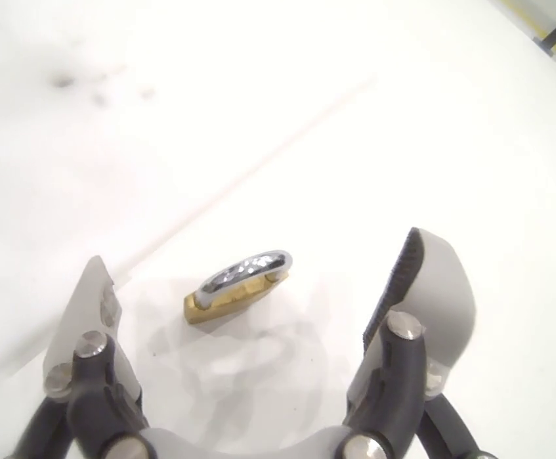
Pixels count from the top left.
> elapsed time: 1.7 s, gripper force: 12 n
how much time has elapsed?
1.7 seconds have elapsed.
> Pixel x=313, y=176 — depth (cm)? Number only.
19.8
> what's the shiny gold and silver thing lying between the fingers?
a padlock
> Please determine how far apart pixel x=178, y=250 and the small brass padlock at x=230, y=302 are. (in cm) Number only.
4.5
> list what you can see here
a padlock, gripper fingers, a white surface
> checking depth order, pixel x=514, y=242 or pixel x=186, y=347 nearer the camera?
pixel x=186, y=347
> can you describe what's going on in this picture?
a gripper with two open fingers is held over a white surface, with a small brass padlock lying between them. the padlock's silver shackle is facing up toward the camera. there are a few dark smudges and a faint line on the surface.
